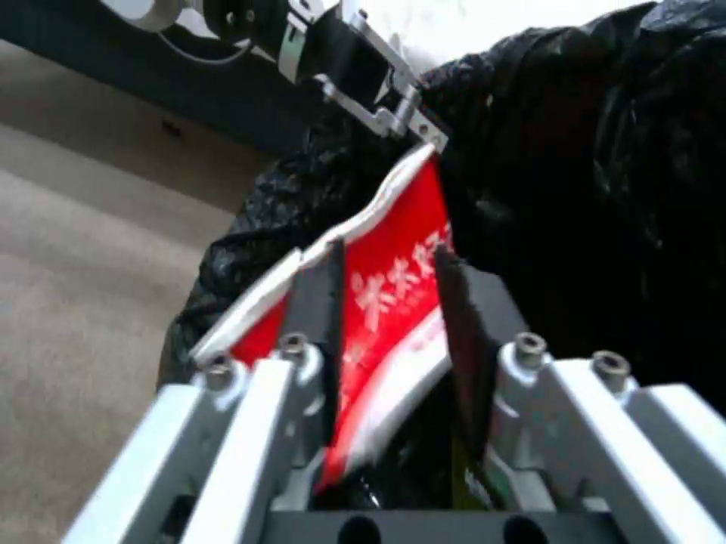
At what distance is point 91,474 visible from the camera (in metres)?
0.408

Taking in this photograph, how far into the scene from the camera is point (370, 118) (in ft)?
0.765

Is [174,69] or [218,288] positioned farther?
[174,69]

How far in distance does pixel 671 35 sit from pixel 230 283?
0.241 metres

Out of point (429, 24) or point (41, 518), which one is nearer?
point (41, 518)

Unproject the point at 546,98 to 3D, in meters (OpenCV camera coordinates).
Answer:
(0.111, -0.079, 0.222)

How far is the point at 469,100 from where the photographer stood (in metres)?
0.253

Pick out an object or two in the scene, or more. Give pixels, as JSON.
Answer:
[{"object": "packet", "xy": [386, 295]}]

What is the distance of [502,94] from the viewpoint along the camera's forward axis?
237mm

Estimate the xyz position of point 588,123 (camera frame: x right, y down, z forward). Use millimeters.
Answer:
(129, -64, 209)

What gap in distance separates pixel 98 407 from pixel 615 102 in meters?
0.571

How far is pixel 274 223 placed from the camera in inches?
9.02

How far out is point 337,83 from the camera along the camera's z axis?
22.4cm

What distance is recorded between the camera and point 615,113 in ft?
0.648

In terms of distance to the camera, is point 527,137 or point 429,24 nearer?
point 527,137

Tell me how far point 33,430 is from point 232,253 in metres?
0.390

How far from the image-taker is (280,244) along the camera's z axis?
22.9 centimetres

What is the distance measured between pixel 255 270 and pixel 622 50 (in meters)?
0.220
